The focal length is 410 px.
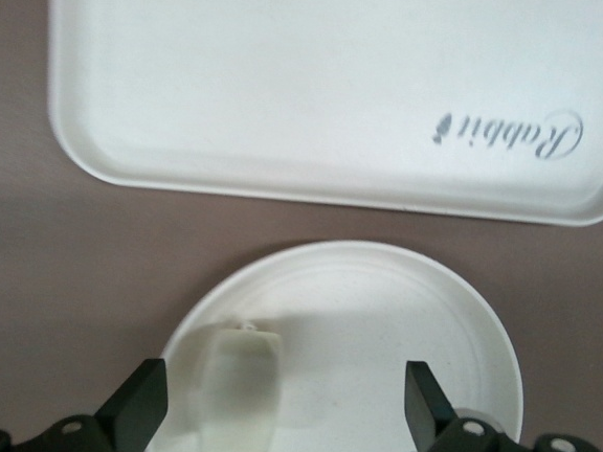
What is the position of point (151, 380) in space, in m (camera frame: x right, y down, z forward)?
(-0.051, 0.052, 0.136)

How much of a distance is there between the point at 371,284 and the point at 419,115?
0.093 m

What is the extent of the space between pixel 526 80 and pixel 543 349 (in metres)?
0.157

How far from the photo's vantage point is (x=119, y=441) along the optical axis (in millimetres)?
115

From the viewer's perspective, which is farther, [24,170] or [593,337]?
[593,337]

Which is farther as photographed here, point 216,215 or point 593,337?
point 593,337

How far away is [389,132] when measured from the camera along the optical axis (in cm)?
21.0

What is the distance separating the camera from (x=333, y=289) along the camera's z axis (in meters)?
0.219

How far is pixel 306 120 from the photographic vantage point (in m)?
0.206

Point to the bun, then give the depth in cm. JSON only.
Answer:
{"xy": [240, 396], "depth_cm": 21.1}

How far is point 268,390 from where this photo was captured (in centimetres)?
21.3

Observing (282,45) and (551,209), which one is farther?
(551,209)

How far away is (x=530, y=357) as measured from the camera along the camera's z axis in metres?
0.238

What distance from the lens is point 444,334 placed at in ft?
0.744

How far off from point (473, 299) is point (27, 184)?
234 millimetres

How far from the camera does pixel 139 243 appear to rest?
0.212 metres

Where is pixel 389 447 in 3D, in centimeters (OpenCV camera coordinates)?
(5.2, 13.1, 23.6)

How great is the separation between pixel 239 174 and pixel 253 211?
21mm
